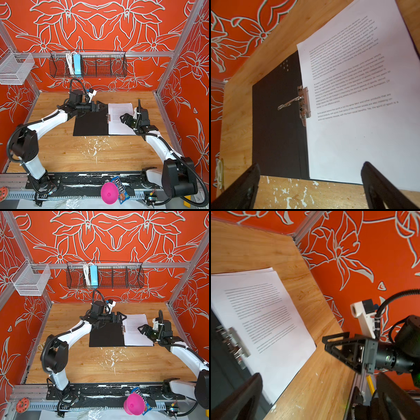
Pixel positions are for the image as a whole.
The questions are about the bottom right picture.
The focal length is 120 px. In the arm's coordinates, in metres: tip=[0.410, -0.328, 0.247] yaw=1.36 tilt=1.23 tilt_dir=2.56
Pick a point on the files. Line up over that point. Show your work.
Files: pixel (261, 312)
Spot straight below the gripper: (231, 391)
Error right in the image ~ 0.007 m
Error up in the image ~ 0.173 m
Image right, in the arm's axes = (cos(yaw), sin(yaw)) = (cos(1.36), sin(1.36)) = (0.209, 0.978)
Image up, in the arm's axes = (-sin(yaw), cos(yaw)) = (-0.978, 0.209)
Move = error right * image right + error up * image up = 0.007 * (0.209, 0.978) + 0.173 * (-0.978, 0.209) = (-0.168, 0.043) m
New position = tip + move = (0.410, -0.328) + (-0.168, 0.043) = (0.242, -0.285) m
Distance to move = sqrt((-0.168)**2 + 0.043**2) = 0.173 m
Already lined up (within 0.02 m)? 0.173 >= 0.02, so no
